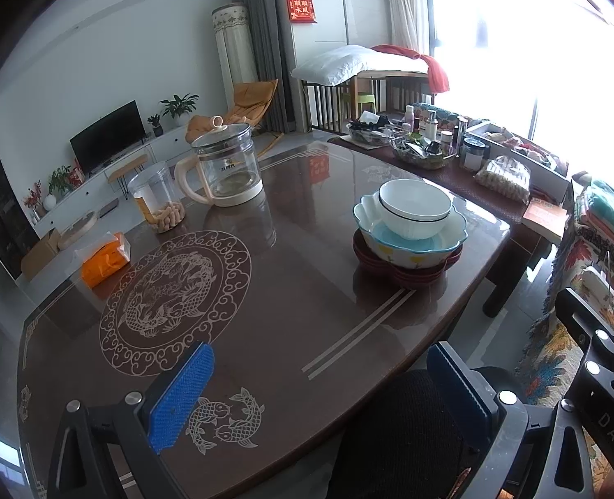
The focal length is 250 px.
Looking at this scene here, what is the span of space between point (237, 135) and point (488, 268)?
59.2 centimetres

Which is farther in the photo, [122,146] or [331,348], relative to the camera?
[122,146]

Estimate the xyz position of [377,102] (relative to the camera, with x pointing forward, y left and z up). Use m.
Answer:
(2.729, -0.856, 1.878)

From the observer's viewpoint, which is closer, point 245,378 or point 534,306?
point 245,378

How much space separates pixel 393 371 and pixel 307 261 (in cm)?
23.5

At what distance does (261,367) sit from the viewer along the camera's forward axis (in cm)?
30.7

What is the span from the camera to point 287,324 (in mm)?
352

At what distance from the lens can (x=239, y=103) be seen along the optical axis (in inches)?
85.41

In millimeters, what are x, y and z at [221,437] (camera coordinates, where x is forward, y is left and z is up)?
(237, 111, -230)

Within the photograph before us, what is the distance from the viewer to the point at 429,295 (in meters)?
0.354

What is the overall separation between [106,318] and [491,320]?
1.238 meters

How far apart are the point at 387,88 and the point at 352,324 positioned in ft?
11.616

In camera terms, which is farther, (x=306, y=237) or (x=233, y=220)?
(x=233, y=220)

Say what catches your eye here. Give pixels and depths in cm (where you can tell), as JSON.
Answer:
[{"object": "pale round dragon medallion", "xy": [176, 292], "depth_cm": 42.5}, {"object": "dark brown glossy worktop", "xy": [299, 284], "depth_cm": 40.6}, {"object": "white bowl", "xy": [415, 209]}, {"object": "wider scalloped bowl", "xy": [410, 245]}, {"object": "glass kettle", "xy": [225, 165]}, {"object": "dark red plate", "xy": [402, 269], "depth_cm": 33.1}]

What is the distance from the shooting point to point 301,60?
2.015m

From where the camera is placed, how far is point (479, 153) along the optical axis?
0.715 m

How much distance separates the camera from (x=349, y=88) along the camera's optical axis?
5.922 feet

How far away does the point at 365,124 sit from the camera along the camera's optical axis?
0.936 metres
